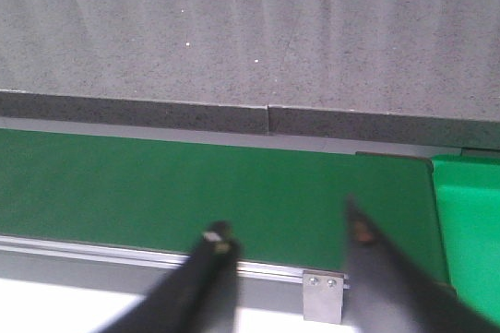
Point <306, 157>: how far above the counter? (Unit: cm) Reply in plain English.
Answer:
It's 0.0 cm up.
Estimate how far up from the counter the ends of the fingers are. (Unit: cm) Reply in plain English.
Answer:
The drop is 22.8 cm.
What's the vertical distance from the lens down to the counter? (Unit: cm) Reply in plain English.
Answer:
It's 32.6 cm up.
